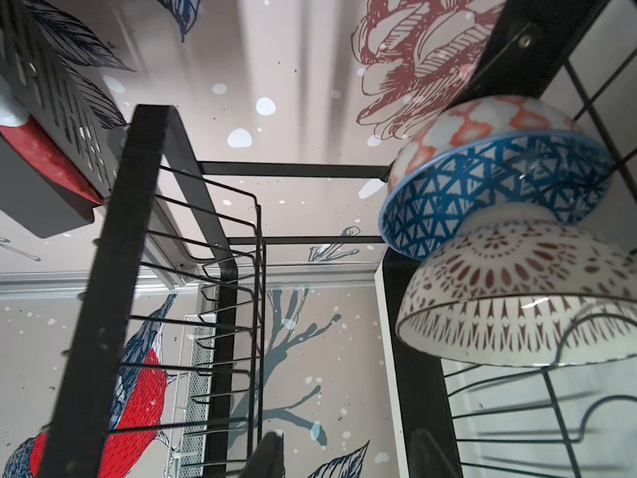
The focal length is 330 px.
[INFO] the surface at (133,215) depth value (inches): 6.0
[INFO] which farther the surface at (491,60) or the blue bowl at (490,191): blue bowl at (490,191)
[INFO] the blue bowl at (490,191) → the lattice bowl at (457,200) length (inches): 0.9
